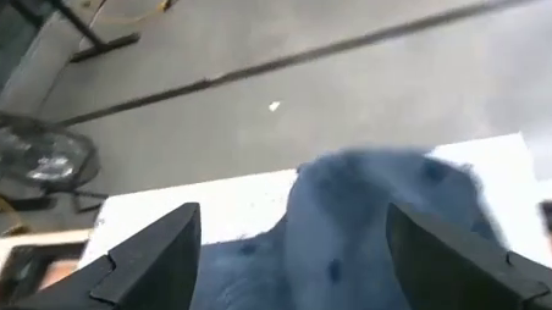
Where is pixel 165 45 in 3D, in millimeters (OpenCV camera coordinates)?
(-741, -733, 2610)

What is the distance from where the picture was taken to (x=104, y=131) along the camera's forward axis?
2.334 metres

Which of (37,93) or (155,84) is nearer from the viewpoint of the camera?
(155,84)

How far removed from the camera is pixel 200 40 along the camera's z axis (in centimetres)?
243.2

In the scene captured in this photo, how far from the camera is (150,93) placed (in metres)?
2.333

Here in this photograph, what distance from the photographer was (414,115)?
1429 millimetres

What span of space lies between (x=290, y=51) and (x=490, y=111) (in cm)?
98.6

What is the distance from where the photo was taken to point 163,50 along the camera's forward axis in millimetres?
2583

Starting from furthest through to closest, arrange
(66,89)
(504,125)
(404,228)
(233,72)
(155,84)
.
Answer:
(66,89) → (155,84) → (233,72) → (504,125) → (404,228)

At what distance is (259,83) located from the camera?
6.346 feet

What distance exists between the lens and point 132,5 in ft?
10.703

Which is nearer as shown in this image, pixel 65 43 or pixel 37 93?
pixel 37 93

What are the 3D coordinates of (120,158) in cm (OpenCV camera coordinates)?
(-83.8, 1.6, 209.7)

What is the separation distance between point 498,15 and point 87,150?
2.008 meters

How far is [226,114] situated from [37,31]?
129.10 inches

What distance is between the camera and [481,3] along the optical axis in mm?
1588

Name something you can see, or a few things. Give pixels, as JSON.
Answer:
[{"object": "hat", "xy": [377, 248]}]

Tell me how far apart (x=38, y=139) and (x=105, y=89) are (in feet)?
2.710
